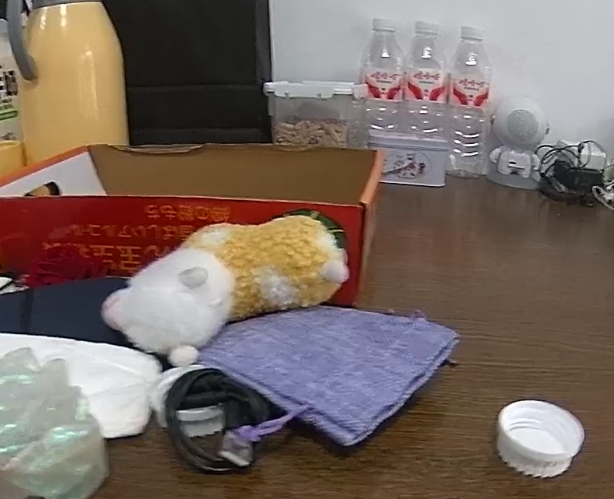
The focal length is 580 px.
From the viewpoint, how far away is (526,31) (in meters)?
0.799

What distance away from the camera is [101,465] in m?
0.212

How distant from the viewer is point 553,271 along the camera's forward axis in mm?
485

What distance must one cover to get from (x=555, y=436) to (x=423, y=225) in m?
0.368

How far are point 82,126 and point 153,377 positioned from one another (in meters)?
0.484

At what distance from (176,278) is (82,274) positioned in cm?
12.6

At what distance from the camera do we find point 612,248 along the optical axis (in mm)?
565

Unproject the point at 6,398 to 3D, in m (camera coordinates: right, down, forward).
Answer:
(-0.108, 0.050, 0.184)

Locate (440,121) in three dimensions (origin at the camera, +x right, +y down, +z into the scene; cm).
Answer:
(19.3, -18.9, 81.0)

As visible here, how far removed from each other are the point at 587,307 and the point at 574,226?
0.818ft

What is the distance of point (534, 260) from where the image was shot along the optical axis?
506 mm

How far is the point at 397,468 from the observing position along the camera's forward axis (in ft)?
0.780

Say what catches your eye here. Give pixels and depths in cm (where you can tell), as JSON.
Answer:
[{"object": "black cable", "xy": [215, 419]}, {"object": "dark pouch", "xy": [28, 310], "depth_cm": 31.2}, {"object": "white cap", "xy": [540, 437], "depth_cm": 23.5}, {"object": "crinkled clear wrapper", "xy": [28, 435]}, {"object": "purple cloth", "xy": [331, 365], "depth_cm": 27.2}, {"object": "open red cardboard box", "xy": [168, 225], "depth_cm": 39.0}]

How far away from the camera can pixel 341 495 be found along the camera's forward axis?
8.68 inches

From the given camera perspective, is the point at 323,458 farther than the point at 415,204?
No

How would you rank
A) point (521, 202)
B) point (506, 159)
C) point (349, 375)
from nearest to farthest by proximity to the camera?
point (349, 375) → point (521, 202) → point (506, 159)

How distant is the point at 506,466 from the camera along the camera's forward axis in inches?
9.39

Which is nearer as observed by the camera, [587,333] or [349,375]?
[349,375]
